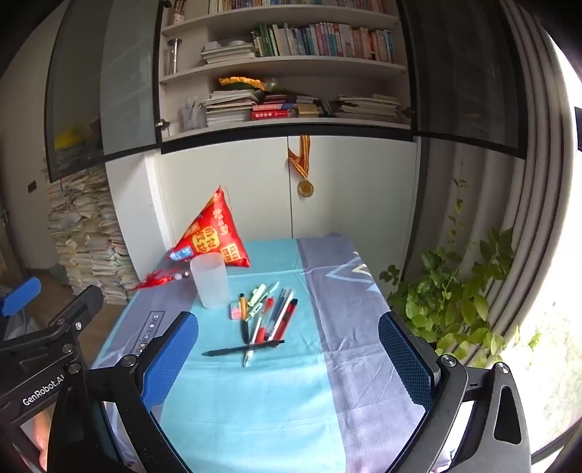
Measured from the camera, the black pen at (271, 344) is 34.0 cm away.
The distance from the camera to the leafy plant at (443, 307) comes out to 50.5 cm.
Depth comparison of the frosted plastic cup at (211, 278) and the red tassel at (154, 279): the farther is the red tassel.
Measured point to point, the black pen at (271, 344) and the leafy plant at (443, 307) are 49.0 cm apart.
